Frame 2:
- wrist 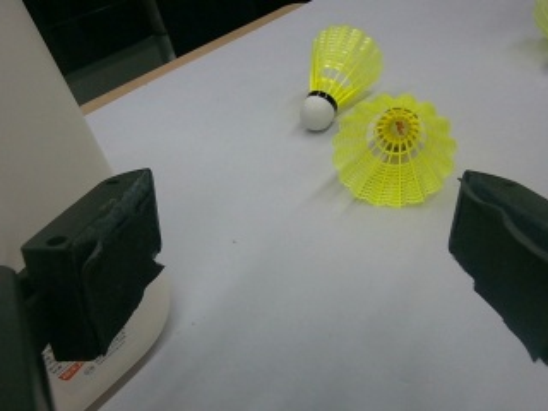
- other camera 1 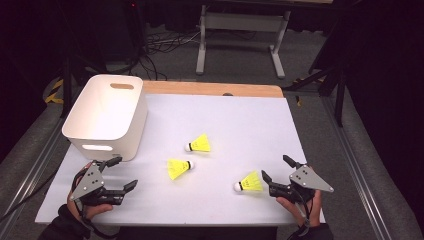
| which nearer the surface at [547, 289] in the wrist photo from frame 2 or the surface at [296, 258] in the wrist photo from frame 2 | The surface at [547, 289] in the wrist photo from frame 2 |
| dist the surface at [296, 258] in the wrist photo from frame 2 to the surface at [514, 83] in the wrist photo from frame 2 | 25 centimetres |
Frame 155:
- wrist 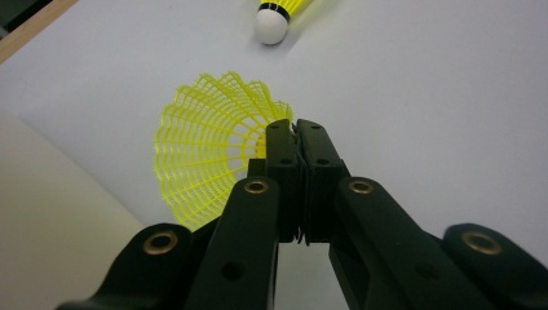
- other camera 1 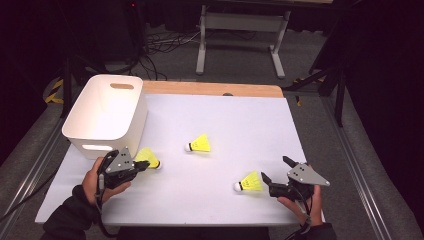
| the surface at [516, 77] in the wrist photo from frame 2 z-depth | 31 centimetres |
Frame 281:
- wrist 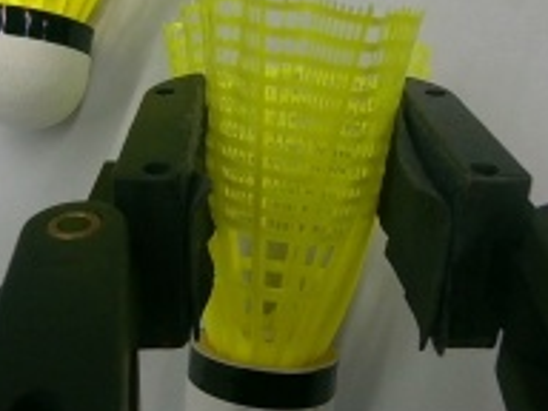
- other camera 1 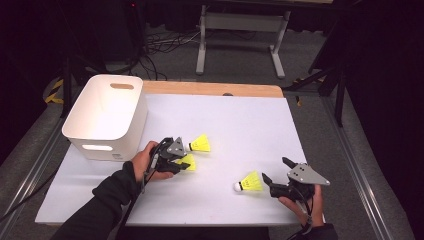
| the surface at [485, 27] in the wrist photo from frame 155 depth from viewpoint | 20 centimetres |
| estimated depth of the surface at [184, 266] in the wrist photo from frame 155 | 6 centimetres |
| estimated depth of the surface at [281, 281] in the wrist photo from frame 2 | 19 centimetres |
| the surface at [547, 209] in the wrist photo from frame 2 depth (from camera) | 8 centimetres |
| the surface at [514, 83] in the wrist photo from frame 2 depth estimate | 30 centimetres |
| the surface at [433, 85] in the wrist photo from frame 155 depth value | 18 centimetres |
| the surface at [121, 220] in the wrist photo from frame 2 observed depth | 8 centimetres |
